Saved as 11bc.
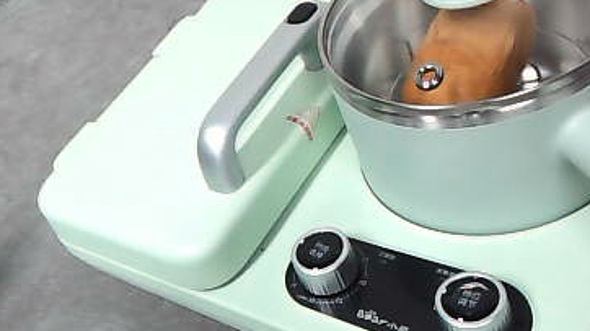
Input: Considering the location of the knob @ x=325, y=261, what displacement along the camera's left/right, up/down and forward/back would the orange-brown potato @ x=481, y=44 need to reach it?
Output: Left 2.9 inches, down 4.2 inches, forward 1.2 inches.
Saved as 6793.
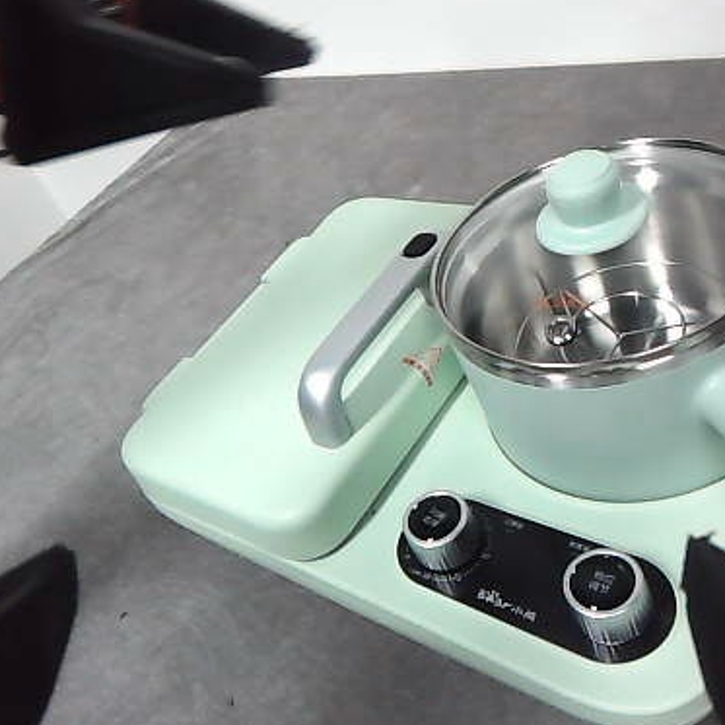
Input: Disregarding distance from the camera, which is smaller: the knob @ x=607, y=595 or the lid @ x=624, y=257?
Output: The knob.
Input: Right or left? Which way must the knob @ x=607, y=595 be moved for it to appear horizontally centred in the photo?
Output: Left.
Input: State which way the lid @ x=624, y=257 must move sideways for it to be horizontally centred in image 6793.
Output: Left.
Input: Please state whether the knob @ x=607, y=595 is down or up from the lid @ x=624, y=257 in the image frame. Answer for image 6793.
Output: Down.
